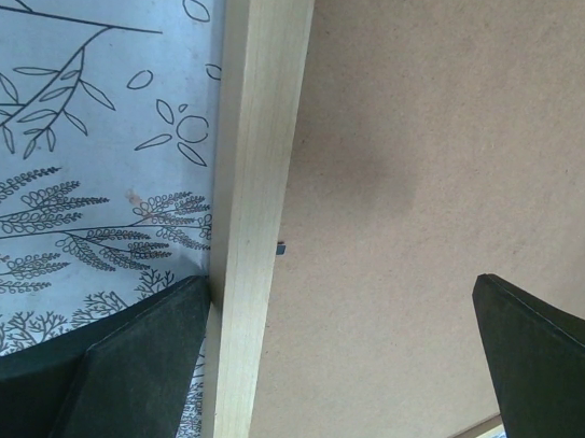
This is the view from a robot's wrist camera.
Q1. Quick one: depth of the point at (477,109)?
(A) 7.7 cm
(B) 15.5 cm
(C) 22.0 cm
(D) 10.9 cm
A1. B

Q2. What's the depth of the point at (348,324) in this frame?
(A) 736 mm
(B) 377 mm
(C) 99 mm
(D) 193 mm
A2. D

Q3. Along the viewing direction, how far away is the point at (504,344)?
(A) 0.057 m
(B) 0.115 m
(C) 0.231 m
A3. B

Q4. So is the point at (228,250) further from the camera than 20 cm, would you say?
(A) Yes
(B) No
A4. B

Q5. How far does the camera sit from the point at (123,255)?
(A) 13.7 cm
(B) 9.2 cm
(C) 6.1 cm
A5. A

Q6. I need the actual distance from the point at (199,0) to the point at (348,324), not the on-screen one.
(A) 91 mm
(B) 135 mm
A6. B

